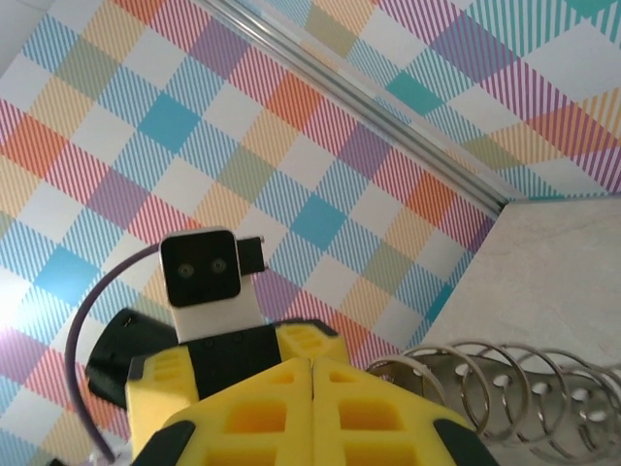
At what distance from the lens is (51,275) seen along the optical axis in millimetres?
712

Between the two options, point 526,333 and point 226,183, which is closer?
point 526,333

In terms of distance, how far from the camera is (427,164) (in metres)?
0.800

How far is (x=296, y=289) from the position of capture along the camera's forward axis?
776mm

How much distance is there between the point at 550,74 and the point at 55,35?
80.8 cm

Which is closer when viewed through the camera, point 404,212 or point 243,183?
point 243,183

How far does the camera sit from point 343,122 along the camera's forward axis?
777mm

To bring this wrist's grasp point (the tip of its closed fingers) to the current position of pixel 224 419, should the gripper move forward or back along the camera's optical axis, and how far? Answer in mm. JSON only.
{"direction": "back", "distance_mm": 27}

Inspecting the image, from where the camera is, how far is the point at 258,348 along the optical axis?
212 millimetres

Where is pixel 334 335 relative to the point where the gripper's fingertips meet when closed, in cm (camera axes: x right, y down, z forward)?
(1.2, 1.4, 9.2)

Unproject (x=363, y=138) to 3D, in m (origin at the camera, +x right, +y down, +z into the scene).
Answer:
(0.118, -0.197, 0.784)

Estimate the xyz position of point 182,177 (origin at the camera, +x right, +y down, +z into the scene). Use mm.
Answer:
(-239, -111, 739)

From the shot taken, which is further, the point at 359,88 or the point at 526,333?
the point at 359,88

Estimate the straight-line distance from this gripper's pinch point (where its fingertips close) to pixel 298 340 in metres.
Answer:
0.095

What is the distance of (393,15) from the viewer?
1.656 ft

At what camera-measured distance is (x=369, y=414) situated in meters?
0.071

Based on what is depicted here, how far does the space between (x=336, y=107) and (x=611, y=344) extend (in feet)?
1.933

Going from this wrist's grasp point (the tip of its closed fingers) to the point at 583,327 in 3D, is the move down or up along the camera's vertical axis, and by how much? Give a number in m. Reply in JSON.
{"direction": "down", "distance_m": 0.080}

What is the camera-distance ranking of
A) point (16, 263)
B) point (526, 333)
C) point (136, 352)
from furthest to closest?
point (16, 263) > point (526, 333) > point (136, 352)

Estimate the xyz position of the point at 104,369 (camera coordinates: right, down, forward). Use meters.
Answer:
(-0.138, 0.092, 0.258)

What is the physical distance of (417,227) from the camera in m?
0.809

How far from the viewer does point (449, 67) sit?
20.92 inches

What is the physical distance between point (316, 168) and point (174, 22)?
389mm

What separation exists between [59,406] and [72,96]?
1.927 feet

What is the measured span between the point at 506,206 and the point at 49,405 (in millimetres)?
972

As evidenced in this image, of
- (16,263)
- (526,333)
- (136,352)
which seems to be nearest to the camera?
(136,352)

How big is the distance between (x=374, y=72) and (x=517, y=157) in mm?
283
